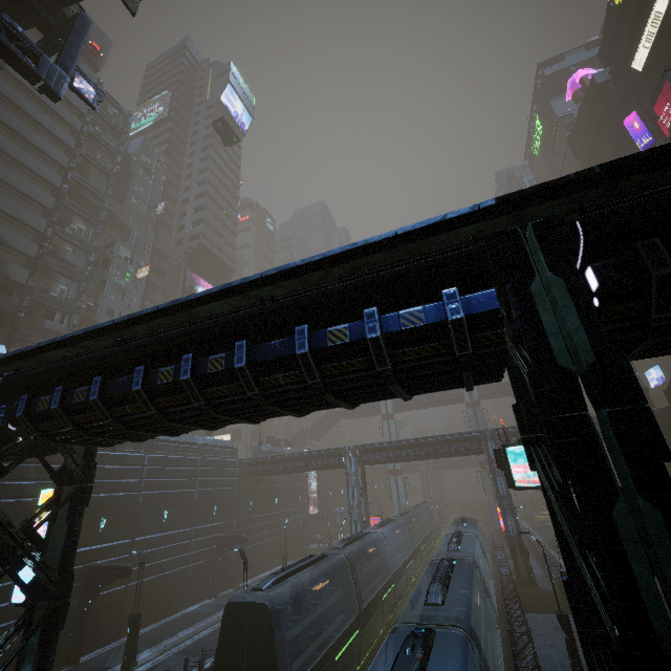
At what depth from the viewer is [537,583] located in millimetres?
26391

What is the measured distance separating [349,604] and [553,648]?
1058 centimetres

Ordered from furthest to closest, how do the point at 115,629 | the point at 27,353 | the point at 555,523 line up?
1. the point at 115,629
2. the point at 27,353
3. the point at 555,523

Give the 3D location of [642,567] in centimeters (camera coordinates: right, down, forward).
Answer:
(326, 247, 356)

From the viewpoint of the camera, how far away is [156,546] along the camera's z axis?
88.2 feet

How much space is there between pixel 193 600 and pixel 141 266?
40105 millimetres

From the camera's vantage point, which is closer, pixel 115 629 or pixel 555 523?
pixel 555 523

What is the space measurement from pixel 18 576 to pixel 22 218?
3495 centimetres

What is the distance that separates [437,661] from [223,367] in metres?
9.47

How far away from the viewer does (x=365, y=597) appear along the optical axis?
20.4 meters

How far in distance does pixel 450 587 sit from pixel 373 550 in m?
10.1

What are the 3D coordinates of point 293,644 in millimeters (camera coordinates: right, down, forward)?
(-1945, 14143, 15367)

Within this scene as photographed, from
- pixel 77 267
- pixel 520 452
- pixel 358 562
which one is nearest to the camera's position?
pixel 520 452

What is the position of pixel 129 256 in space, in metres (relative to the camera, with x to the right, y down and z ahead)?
(-27.96, -10.74, 45.53)

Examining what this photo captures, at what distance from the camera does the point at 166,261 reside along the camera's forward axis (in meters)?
54.2

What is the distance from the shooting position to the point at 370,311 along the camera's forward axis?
578cm

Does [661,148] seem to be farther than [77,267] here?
No

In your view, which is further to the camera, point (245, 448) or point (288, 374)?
point (245, 448)

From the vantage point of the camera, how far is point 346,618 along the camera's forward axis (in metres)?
17.7

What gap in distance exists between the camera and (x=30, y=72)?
45.4 ft

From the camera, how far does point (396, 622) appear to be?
24.8 m

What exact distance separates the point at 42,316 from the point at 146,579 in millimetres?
26998

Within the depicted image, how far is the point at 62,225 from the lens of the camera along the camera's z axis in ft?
124
